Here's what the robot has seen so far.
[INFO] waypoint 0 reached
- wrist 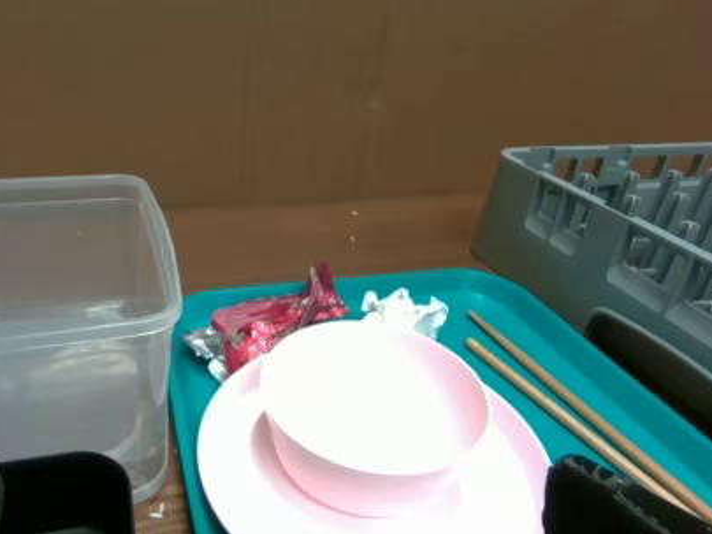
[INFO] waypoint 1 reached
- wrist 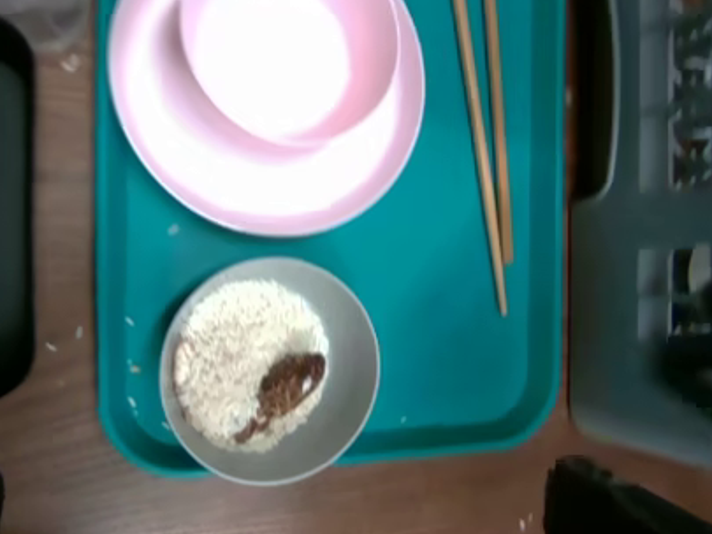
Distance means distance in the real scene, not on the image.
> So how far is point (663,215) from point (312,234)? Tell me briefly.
Roughly 8.5 in in a straight line.
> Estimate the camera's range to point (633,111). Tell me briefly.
Roughly 15.6 in from the viewpoint.
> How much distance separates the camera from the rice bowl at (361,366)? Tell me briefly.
About 13.1 in.
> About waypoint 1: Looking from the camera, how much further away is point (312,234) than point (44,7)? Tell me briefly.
2.9 in.
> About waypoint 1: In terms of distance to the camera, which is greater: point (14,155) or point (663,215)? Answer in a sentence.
My answer is point (663,215).
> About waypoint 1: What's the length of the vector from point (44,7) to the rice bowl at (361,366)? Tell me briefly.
Approximately 10.2 in.
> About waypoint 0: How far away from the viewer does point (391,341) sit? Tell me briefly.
13.9 in, roughly.
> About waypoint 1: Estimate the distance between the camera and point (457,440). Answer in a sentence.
It's about 15.2 in away.
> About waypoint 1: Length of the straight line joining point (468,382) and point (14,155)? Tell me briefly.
Around 12.4 in.
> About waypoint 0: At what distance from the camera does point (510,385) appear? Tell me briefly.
Around 15.9 in.
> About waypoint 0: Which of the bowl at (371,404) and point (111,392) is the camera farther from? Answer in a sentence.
The bowl at (371,404) is further.
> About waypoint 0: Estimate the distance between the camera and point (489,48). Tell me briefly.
Close to 26.1 in.
